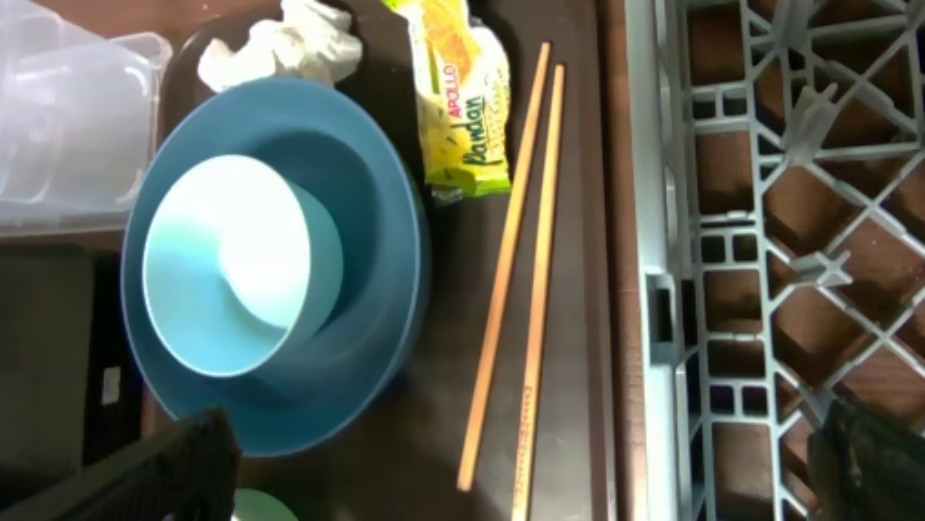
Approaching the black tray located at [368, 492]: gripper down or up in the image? Down
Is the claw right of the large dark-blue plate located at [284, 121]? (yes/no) Yes
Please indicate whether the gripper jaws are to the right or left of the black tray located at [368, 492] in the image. Right
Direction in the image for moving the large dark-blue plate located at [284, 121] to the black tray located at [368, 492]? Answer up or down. Down
